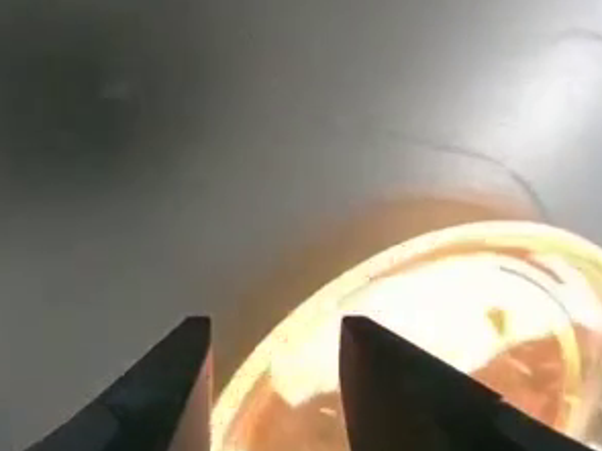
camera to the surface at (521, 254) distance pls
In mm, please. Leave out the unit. 211
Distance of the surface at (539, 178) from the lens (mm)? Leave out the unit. 205
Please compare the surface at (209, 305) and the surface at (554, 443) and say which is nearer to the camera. surface at (554, 443)
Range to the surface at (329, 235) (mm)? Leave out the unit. 180
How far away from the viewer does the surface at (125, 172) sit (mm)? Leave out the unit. 148
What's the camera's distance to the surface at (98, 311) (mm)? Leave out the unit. 158
